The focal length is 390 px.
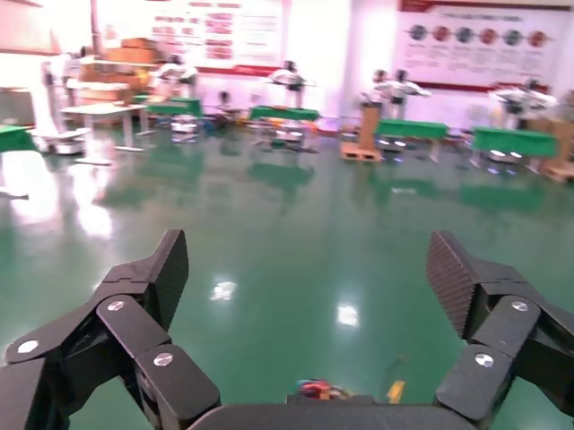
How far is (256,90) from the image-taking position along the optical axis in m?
5.150

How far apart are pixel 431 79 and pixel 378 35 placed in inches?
35.98

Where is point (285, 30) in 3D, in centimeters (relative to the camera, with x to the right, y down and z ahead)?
(-2.1, -243.7, 518.3)

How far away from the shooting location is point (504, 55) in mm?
5072

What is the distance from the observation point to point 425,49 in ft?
16.883

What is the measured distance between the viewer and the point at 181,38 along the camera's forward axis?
17.247ft

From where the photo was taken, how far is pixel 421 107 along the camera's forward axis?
5319 millimetres

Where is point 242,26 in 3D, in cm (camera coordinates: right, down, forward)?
(-59.1, -249.9, 517.7)

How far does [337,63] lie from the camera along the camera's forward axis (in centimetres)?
525.4

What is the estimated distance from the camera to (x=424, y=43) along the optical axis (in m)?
5.120

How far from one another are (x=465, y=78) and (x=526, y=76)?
0.759 metres

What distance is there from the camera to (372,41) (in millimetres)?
5178

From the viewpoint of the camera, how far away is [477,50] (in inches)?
200.22

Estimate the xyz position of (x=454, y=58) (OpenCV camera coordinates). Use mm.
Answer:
(2186, -2048, 5142)
